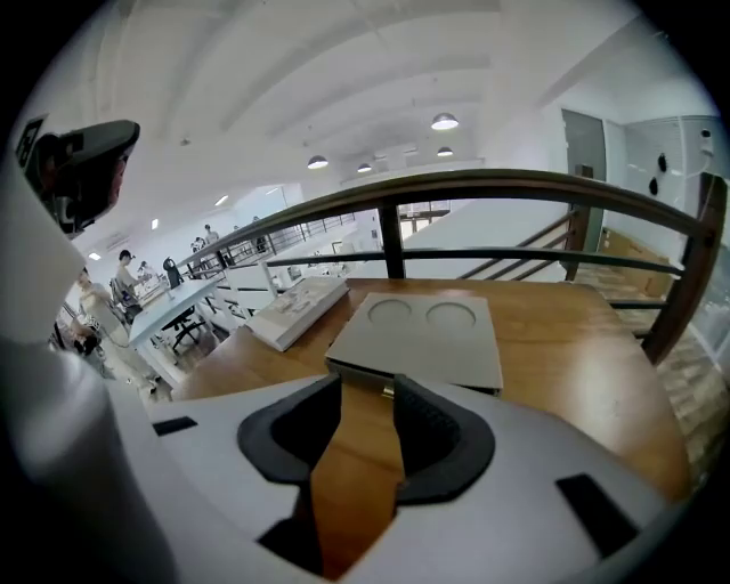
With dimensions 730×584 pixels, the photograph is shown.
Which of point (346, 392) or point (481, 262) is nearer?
point (346, 392)

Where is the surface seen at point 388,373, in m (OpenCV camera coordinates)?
(0.029, 0.105, 0.210)

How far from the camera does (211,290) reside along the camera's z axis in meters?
1.124

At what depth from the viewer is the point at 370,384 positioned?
0.233 m

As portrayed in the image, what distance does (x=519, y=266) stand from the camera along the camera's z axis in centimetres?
158.0

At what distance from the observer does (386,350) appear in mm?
240

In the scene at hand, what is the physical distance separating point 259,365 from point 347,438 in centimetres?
25.6

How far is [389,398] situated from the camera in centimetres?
22.1

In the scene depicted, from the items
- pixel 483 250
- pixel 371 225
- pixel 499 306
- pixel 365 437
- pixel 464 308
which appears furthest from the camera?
pixel 371 225

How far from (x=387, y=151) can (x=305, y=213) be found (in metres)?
6.716

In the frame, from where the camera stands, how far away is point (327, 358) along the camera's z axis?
0.255 metres

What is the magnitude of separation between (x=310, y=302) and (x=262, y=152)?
6.165 metres

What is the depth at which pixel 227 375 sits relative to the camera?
0.310 metres

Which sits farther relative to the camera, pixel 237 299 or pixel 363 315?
pixel 237 299

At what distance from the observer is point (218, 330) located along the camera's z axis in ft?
6.522

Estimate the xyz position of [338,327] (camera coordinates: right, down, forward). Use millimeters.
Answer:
(-64, 82, 390)

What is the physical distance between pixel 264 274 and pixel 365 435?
718 millimetres
